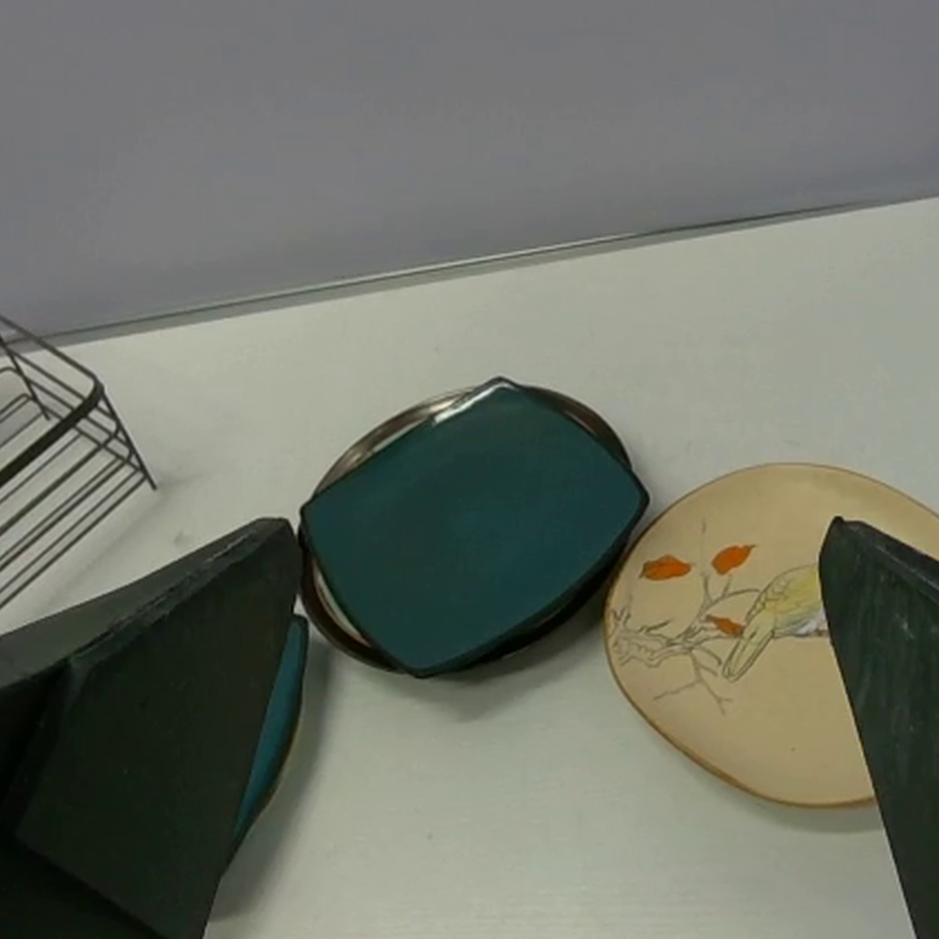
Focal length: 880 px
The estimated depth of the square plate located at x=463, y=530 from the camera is 53.4 cm.
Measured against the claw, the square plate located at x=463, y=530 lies left.
